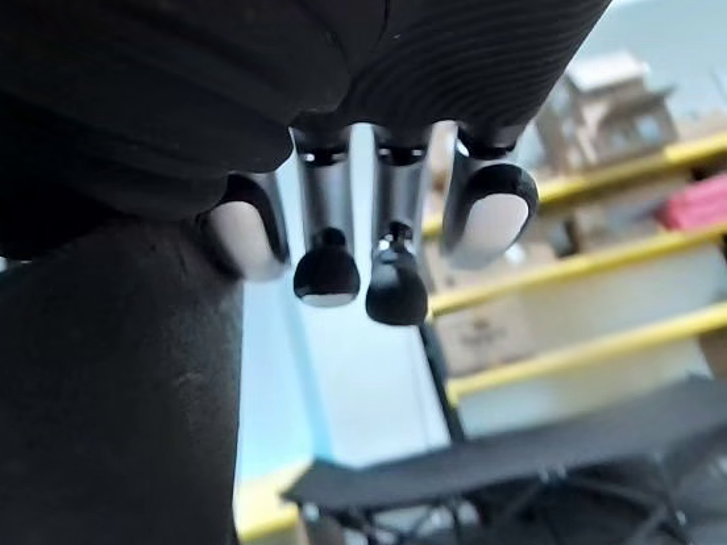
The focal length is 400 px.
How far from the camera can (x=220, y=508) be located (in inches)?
2.85

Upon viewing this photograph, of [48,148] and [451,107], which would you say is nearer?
[48,148]

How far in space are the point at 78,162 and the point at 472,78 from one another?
66mm

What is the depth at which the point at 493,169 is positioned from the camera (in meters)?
0.098

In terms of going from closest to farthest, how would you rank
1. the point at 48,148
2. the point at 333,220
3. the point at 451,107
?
the point at 48,148
the point at 451,107
the point at 333,220

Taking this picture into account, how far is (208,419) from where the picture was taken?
0.225ft

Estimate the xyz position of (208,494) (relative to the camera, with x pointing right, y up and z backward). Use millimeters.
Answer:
(-27, -39, -68)

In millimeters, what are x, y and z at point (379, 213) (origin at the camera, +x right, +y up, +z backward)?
(5, 19, -131)

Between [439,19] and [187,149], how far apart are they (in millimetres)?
42

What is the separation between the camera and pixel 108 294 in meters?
0.056

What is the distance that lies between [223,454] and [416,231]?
3.49 inches

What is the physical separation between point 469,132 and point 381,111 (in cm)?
2.2

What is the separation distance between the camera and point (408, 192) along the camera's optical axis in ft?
0.407

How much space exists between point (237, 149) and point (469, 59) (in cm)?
4.1

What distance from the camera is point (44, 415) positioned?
44 millimetres

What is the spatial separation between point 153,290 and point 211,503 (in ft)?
0.128

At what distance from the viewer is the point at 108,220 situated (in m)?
0.065

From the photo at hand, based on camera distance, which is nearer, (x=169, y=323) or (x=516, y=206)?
(x=169, y=323)

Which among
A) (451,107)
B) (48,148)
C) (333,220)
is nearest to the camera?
(48,148)

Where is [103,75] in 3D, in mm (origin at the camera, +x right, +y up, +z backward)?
(-31, 24, -47)

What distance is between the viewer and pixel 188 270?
75mm

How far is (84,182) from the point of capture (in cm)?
5.9

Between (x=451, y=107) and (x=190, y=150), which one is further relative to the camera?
(x=451, y=107)
